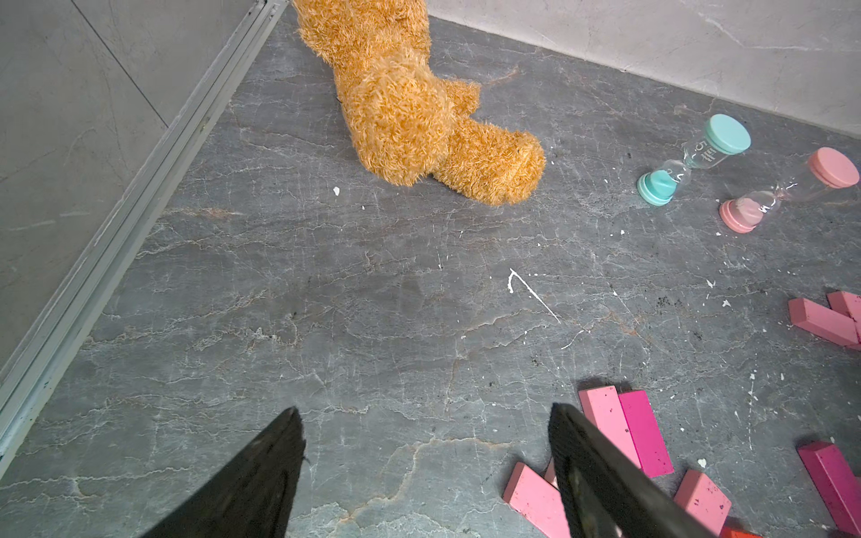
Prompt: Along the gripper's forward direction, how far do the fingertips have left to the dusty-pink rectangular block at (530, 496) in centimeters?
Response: 6.5

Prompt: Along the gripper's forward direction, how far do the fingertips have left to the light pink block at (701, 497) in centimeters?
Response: 7.2

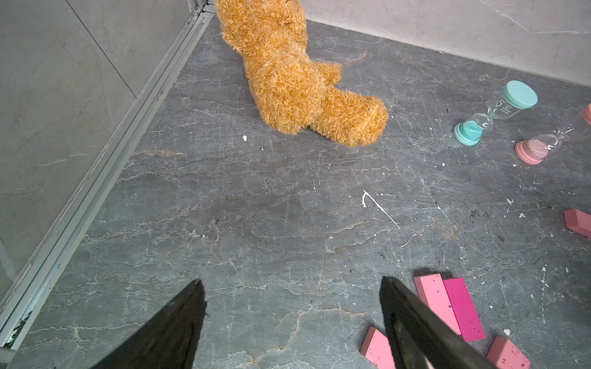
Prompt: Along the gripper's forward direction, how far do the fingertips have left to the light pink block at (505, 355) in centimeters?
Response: 5.7

